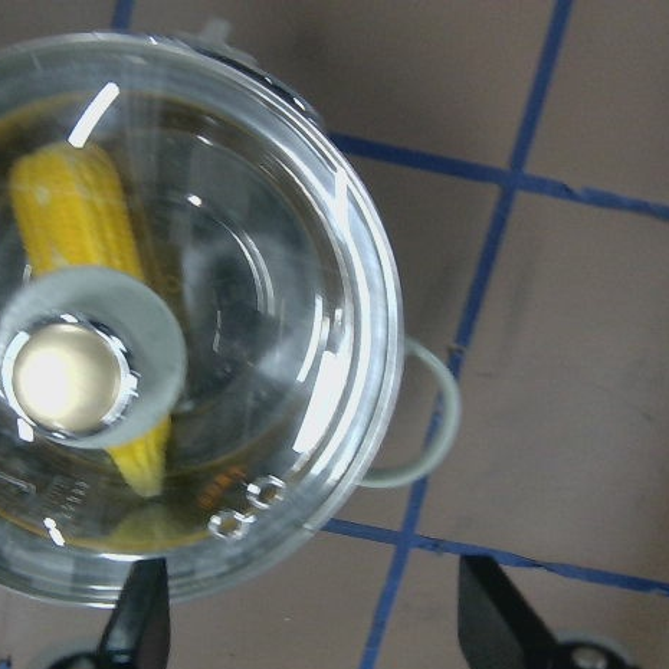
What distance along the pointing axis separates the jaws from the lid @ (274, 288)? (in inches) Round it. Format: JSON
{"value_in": 8}

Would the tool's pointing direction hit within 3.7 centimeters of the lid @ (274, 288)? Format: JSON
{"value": false}

